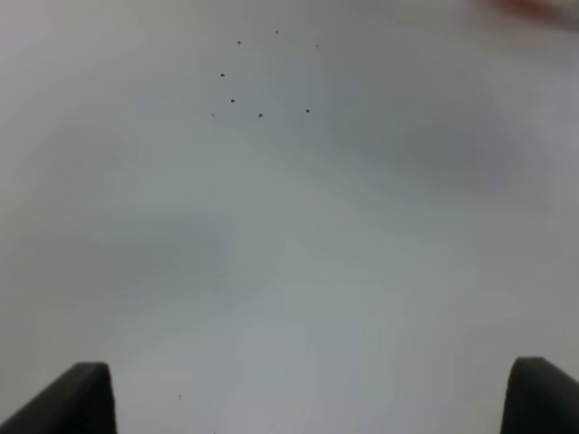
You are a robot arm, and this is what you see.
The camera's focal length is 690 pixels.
Find the distance between pixel <209, 113> and the point @ <319, 249>. Report lengths in metres.
about 0.102 m
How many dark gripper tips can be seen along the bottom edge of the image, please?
Two gripper tips
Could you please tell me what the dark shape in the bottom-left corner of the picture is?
It appears to be one of the gripper's own dark fingertips.
Tell me the distance from the viewpoint to the point @ <319, 249>. Report lengths in metres.
about 0.360 m
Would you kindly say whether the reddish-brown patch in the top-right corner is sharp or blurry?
The reddish-brown patch is blurry.
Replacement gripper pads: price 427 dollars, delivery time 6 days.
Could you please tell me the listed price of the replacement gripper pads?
The replacement gripper pads are listed at 427 dollars.
